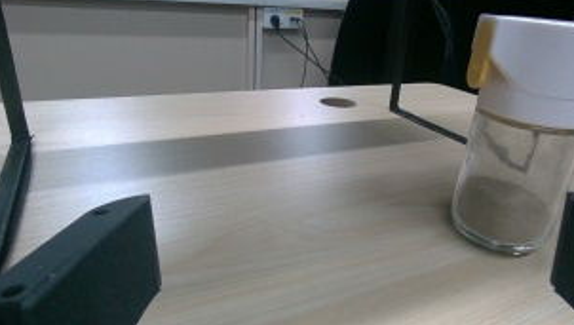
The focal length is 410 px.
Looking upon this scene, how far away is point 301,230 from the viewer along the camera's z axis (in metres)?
0.298

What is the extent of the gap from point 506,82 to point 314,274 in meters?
0.159

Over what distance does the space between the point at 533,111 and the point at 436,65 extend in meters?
1.385

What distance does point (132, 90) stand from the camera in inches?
65.72

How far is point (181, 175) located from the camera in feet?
1.238

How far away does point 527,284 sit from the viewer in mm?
248

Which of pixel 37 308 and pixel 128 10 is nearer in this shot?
pixel 37 308

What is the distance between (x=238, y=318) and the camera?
215 mm

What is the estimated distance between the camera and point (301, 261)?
0.264m

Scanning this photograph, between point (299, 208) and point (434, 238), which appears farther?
point (299, 208)

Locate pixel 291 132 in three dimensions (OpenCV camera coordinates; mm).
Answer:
(7, -37, 509)

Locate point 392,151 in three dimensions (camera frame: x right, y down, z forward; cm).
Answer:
(12.1, -1.3, 46.6)

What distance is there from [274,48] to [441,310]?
1720mm

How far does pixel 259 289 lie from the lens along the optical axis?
0.777 ft

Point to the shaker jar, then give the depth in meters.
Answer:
[527,137], 0.232 meters

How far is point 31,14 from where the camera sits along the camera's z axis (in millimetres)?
1452

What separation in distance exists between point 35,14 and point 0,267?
58.51 inches

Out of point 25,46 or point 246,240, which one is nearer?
point 246,240
